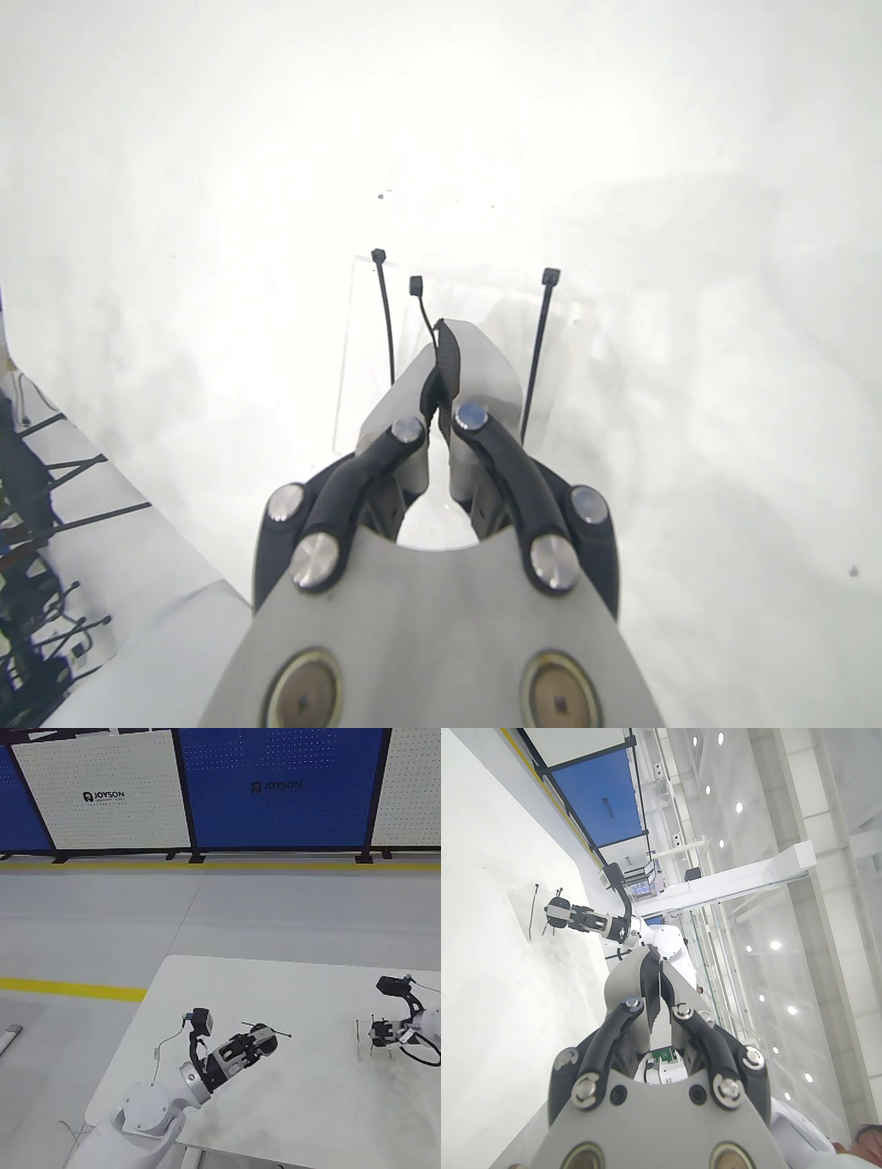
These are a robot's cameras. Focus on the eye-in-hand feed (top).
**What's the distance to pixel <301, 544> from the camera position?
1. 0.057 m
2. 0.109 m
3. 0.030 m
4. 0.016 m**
1.

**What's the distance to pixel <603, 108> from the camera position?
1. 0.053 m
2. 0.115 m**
2.

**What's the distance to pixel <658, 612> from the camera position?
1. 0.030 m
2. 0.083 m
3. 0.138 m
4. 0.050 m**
3.

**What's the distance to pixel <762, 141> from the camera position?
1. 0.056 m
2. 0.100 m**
2.

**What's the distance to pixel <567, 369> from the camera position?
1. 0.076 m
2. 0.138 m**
2.

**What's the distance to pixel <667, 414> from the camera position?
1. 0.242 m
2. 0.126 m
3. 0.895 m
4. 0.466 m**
2.

